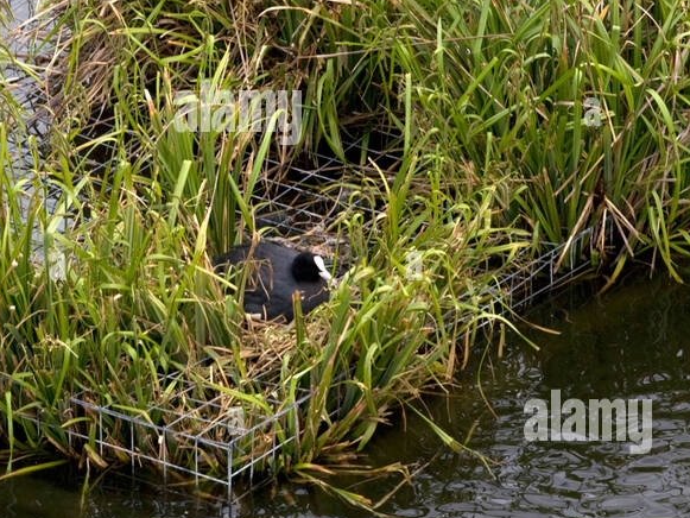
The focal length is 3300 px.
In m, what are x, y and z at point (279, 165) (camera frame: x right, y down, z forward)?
(-0.25, -0.35, 12.58)

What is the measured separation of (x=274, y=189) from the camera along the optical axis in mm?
12675

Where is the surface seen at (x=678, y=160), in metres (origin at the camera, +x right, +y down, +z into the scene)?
(1.22, -0.36, 12.09)

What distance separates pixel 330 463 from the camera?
32.8ft

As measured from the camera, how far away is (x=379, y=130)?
12.9m

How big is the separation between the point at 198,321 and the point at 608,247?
245 centimetres

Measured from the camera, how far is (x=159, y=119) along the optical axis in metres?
11.4

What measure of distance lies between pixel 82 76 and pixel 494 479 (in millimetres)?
4244

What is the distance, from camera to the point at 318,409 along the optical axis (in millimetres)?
9886

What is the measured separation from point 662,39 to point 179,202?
7.10ft

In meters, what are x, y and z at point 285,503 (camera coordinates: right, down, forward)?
(-0.17, 0.71, 9.61)

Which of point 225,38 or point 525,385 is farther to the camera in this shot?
point 225,38

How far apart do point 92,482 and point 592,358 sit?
2.05m

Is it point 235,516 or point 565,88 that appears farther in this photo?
point 565,88

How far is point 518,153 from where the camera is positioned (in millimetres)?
12037

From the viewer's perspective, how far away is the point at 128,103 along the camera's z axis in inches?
507

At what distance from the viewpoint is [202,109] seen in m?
11.5

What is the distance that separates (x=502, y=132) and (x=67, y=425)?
8.62 feet

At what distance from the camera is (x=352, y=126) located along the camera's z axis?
43.1 feet

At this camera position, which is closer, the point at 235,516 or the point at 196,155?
the point at 235,516

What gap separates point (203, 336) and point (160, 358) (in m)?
0.23
